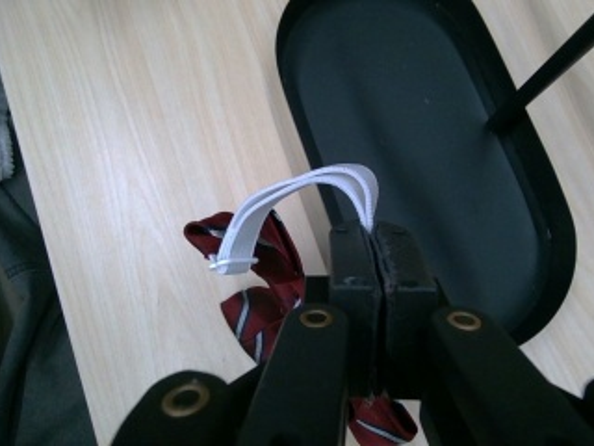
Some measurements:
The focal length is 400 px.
Along the camera's viewing axis, the tray at (379, 103) is 12.0 inches out.
Along the camera's viewing axis, the post at (563, 64) is 7.9 inches out.
Along the camera's viewing axis, the spot at pixel (574, 361) is 10.6 inches out.
Along the camera's viewing axis, the spot at pixel (132, 244) is 11.7 inches out.
Along the camera's viewing axis, the spot at pixel (77, 322) is 11.4 inches out.
Along the camera's viewing axis, the spot at pixel (340, 147) is 11.8 inches out.
